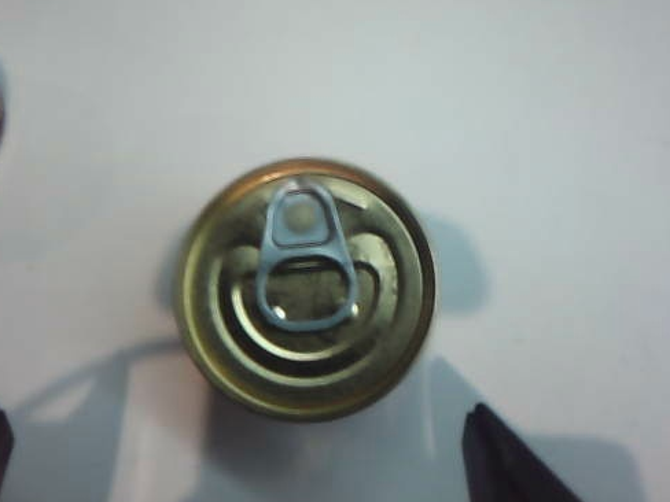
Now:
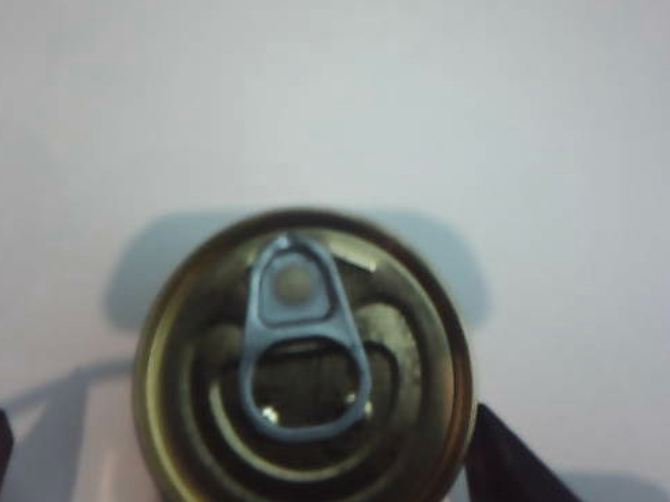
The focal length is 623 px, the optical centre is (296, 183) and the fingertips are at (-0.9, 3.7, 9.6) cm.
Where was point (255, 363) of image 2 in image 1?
[268, 273]
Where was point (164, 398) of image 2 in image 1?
[196, 297]
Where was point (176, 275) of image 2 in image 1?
[209, 205]
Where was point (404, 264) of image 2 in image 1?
[389, 204]
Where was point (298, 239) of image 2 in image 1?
[306, 183]
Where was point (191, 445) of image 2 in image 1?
[217, 331]
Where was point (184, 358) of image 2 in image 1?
[213, 268]
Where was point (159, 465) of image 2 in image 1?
[193, 344]
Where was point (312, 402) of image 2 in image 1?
[311, 304]
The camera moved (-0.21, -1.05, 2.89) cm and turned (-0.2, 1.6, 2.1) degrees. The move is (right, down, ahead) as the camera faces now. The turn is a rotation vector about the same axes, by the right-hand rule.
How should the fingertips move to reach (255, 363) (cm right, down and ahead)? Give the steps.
Same point in image 1: (268, 273)
Lens distortion: small
Without the rotation = (268, 273) rotated by (0.2, -1.6, -2.1) degrees = (254, 272)
Parallax in y = 272 - 363 = -91 px
Pixels from centre = 272 - 183 = 89 px
Depth = (focal length * move down - pixels from centre * move ahead) / parallax = (623 * (-1.05) - 89 * 2.89) / (-91) = (-654.15 - 257.21) / (-91) = -911.36 / (-91) = 10.0 cm
Right of the camera = (x - centre x) * depth / focal length = (255 - 296) * 10.0 / 623 = -0.7 cm
Down from the camera = (y - centre y) * depth / focal length = (363 - 183) * 10.0 / 623 = 2.9 cm
From the fingertips = (right, down, depth) - fingertips = (-0.7, 2.9, 10.0) - (-0.9, 3.7, 9.6) = (0.2, -0.8, 0.4) cm
Between the fingers? maybe
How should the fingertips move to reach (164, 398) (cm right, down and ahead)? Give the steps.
Same point in image 1: (196, 297)
Lens distortion: small
Without the rotation = (196, 297) rotated by (0.2, -1.6, -2.1) degrees = (182, 299)
Parallax in y = 299 - 398 = -99 px
Pixels from centre = 299 - 183 = 116 px
Depth = (focal length * move down - pixels from centre * move ahead) / parallax = (623 * (-1.05) - 116 * 2.89) / (-99) = (-654.15 - 335.24) / (-99) = -989.39 / (-99) = 10.0 cm
Right of the camera = (x - centre x) * depth / focal length = (164 - 296) * 10.0 / 623 = -2.1 cm
Down from the camera = (y - centre y) * depth / focal length = (398 - 183) * 10.0 / 623 = 3.5 cm
From the fingertips = (right, down, depth) - fingertips = (-2.1, 3.5, 10.0) - (-0.9, 3.7, 9.6) = (-1.2, -0.2, 0.4) cm
Between the fingers? yes
